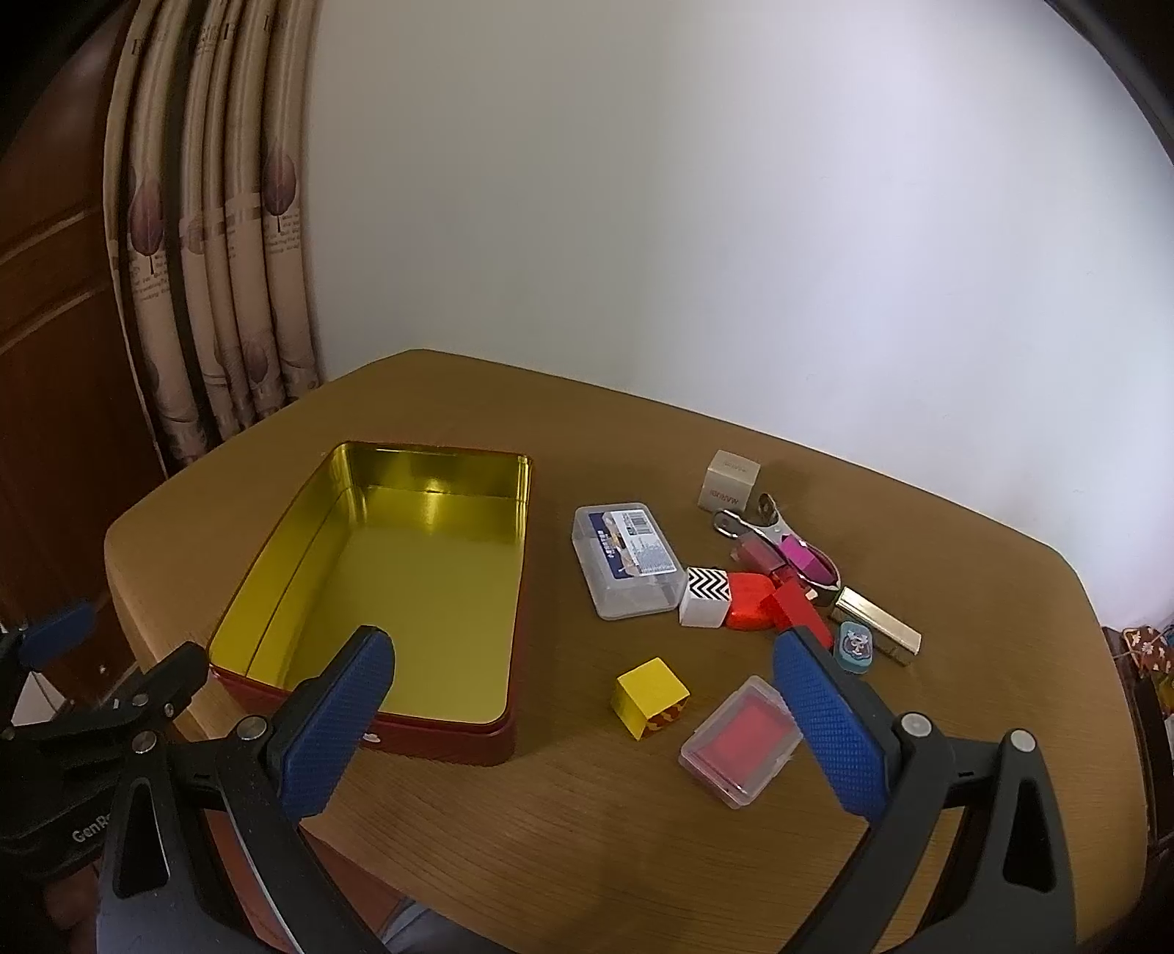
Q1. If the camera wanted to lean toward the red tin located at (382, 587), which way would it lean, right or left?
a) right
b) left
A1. b) left

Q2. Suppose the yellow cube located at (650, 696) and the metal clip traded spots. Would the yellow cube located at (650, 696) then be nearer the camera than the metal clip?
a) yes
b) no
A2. b) no

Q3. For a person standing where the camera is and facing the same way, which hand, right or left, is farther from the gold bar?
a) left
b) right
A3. a) left

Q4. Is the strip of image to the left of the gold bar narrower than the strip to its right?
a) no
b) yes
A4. a) no

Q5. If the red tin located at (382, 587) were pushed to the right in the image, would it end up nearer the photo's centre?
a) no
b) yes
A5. b) yes

